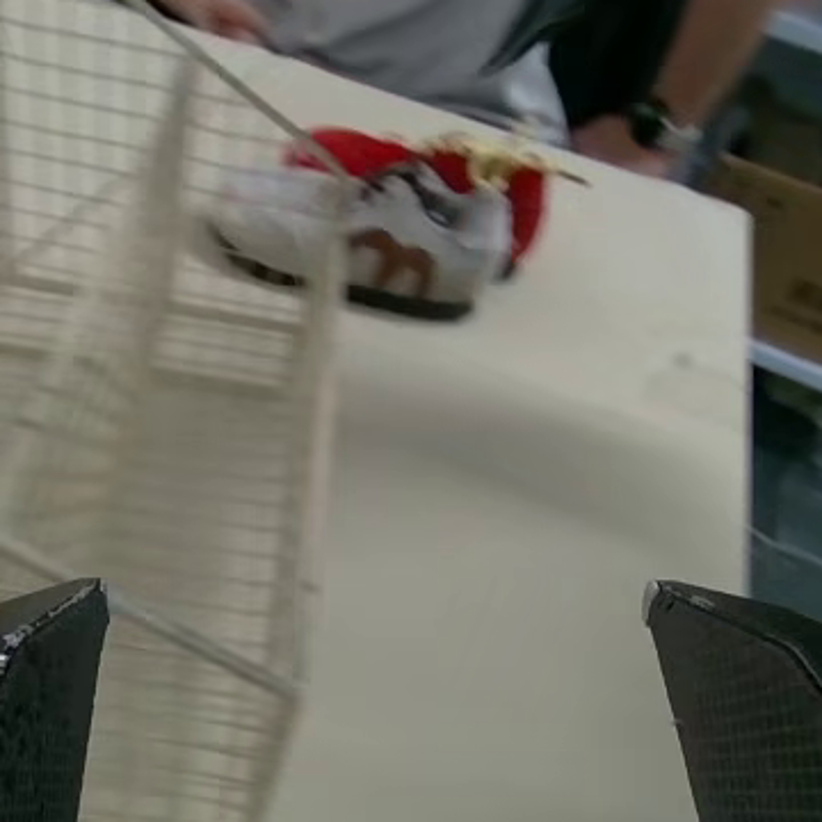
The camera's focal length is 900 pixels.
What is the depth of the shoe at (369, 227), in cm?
48.7
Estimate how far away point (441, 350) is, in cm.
47.9
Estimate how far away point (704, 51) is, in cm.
90.2
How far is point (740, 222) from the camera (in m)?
0.68
